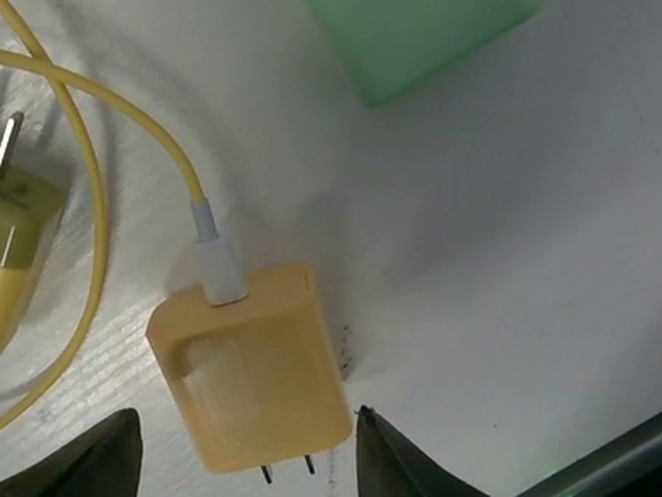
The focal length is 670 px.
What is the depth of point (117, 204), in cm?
16.6
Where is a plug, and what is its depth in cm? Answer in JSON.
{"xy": [250, 368], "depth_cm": 15.5}
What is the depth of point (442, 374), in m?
0.19
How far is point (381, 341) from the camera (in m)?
0.18
